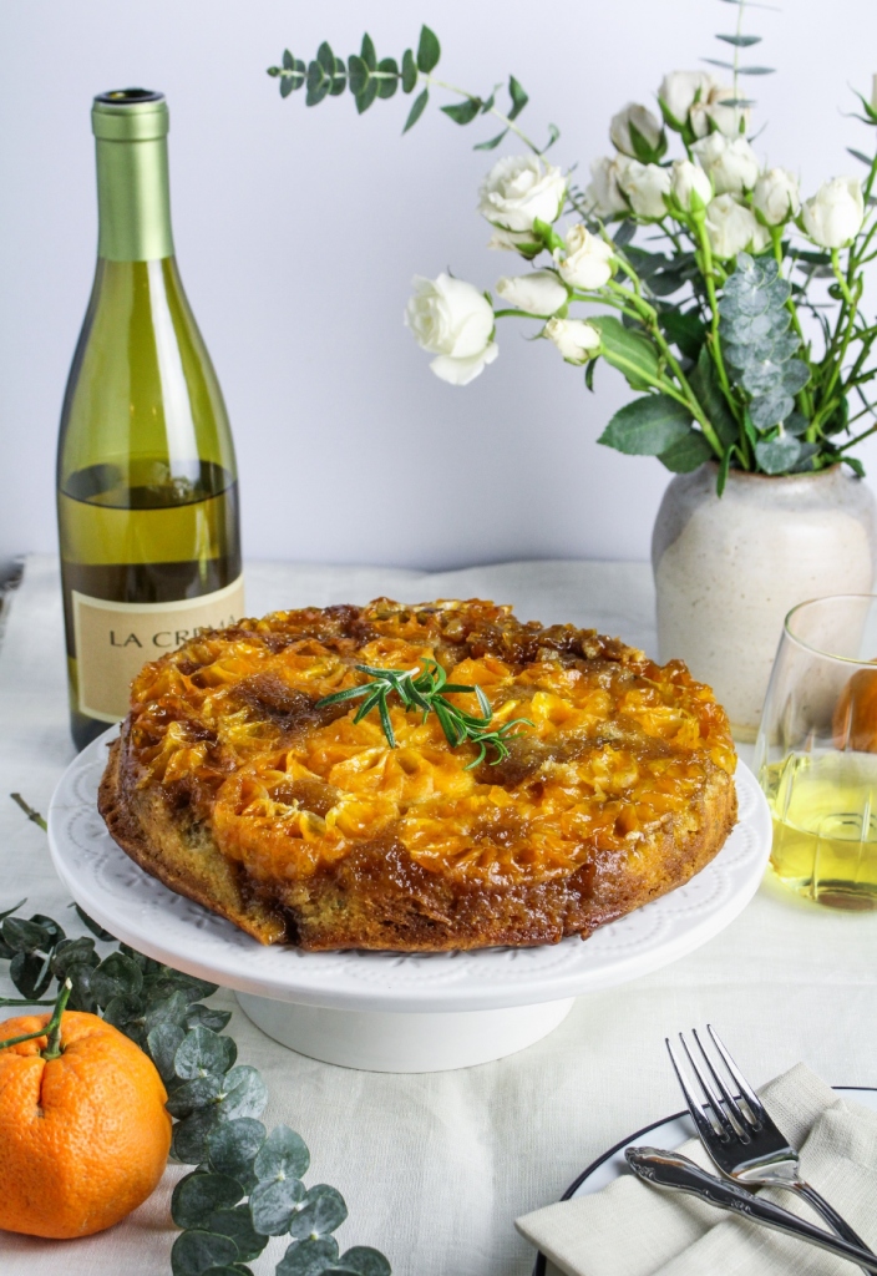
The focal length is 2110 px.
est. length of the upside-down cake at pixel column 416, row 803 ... 230 mm
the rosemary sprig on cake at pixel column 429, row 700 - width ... 35 mm
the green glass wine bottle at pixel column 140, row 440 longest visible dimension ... 308 mm
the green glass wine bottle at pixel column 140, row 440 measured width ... 83 mm
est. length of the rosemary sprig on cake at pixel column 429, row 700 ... 73 mm
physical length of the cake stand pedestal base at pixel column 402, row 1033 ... 117 mm
